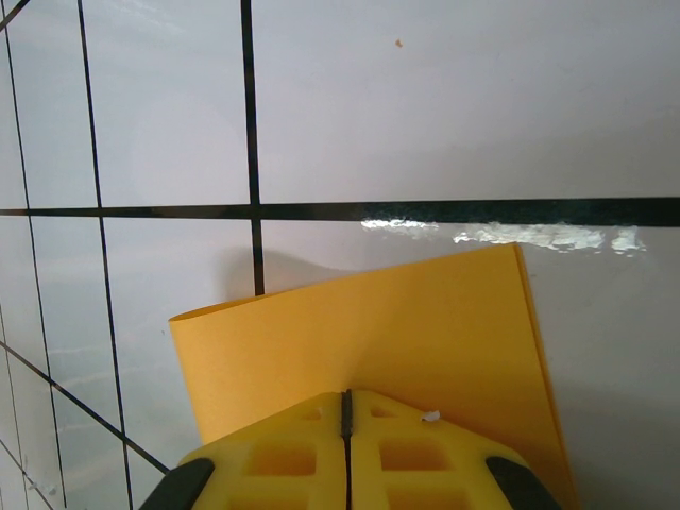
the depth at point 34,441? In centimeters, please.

29.1 centimeters.

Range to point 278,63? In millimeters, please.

96 millimeters.

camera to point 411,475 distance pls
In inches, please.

2.3 inches.

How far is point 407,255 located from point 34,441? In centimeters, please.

33.5 centimeters.

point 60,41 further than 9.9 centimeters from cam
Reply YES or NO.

YES.

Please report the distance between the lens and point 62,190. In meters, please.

0.197 meters.

